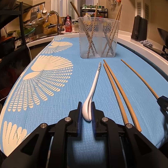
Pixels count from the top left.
The blue cloth seen at [63, 90] lies at roughly 6.4 in from the camera.
The sink tap seen at [58, 22] lies at roughly 31.9 in from the camera.
The white spoon seen at [93, 89] lies at roughly 6.1 in from the camera.
The spot at [50, 22] lies at roughly 30.3 in from the camera.
The spot at [94, 86] lies at roughly 6.4 in from the camera.
The spot at [132, 38] lies at roughly 20.9 in from the camera.
In the real scene, the spot at [154, 87] and the blue cloth seen at [63, 90] are separated by 9.3 in, point to point.
